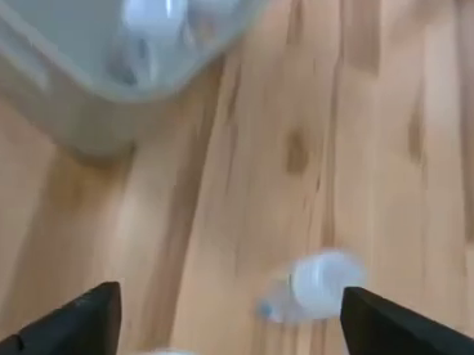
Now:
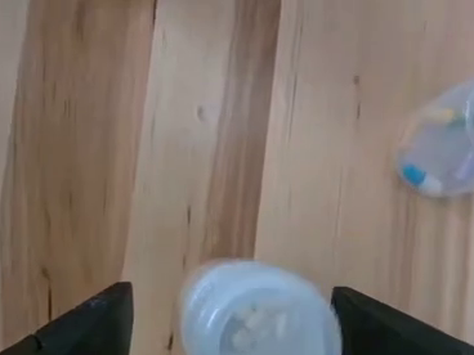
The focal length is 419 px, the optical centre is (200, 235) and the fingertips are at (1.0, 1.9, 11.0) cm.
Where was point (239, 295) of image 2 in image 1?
out of view
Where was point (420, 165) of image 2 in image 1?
[270, 303]
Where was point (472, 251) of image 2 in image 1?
out of view
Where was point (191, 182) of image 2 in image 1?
[133, 302]
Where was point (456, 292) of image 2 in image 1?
out of view
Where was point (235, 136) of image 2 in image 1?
[163, 272]
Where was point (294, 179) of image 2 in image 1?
[197, 303]
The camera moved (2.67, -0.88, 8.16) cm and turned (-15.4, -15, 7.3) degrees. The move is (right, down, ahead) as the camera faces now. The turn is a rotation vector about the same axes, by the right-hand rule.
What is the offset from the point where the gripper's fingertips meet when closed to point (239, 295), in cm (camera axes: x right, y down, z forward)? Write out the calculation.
Match in image 1: out of view, so can't triangulate
Depth by eye ≈ 8.6 cm
Right of the camera = (x - centre x) * depth / focal length = (239 - 200) * 8.6 / 419 = 0.8 cm
Down from the camera = (y - centre y) * depth / focal length = (295 - 235) * 8.6 / 419 = 1.2 cm
Offset = (right, down, depth) - fingertips = (0.8, 1.2, 8.6) - (1.0, 1.9, 11.0) = (-0.2, -0.7, -2.4) cm
If I closed now, would that point be between the fingertips? maybe
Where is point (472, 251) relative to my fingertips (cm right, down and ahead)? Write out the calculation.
Match in image 1: out of view, so can't triangulate
Depth by eye ≈ 14.8 cm
Right of the camera = (x - centre x) * depth / focal length = (472 - 200) * 14.8 / 419 = 9.6 cm
Down from the camera = (y - centre y) * depth / focal length = (251 - 235) * 14.8 / 419 = 0.6 cm
Offset = (right, down, depth) - fingertips = (9.6, 0.6, 14.8) - (1.0, 1.9, 11.0) = (8.6, -1.3, 3.8) cm
If I closed now, would that point be between the fingertips? no
